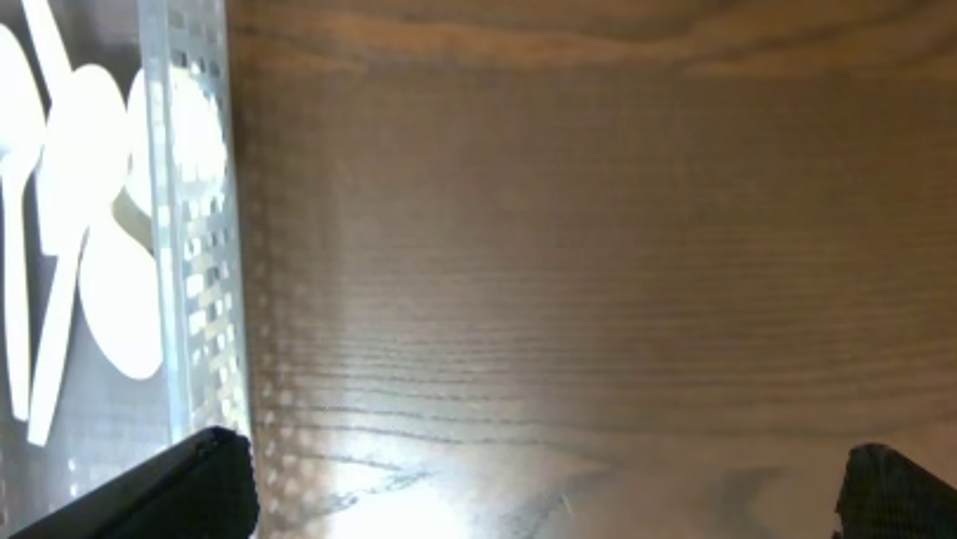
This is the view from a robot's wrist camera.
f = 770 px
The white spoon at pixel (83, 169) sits 32cm from the camera.
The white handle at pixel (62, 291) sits 32cm from the camera.
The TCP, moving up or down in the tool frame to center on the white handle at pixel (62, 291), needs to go 9cm down.
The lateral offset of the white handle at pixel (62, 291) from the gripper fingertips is 20cm left.
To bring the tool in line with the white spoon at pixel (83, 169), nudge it left.
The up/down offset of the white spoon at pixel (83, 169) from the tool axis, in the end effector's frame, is 4cm down.
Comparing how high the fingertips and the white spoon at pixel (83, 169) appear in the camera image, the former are lower.
